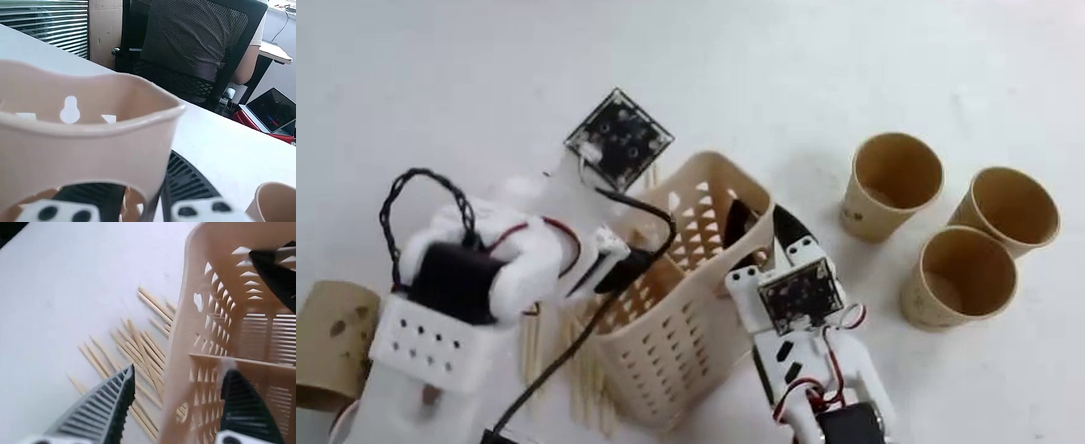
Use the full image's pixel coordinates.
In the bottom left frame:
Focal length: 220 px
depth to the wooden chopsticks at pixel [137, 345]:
11.0 in
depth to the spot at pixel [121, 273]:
12.2 in
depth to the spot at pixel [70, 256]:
13.5 in
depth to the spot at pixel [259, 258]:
6.2 in
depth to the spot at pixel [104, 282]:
12.4 in
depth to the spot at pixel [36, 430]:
11.5 in
